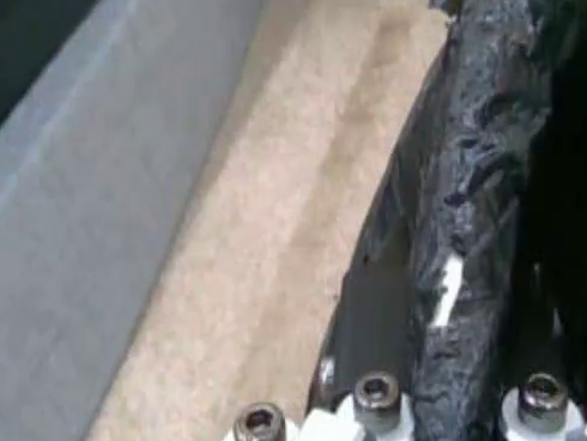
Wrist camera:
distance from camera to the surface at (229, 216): 65.4 centimeters
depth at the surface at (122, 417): 55.0 centimeters
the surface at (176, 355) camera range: 56.9 centimeters
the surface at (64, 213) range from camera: 52.1 centimeters
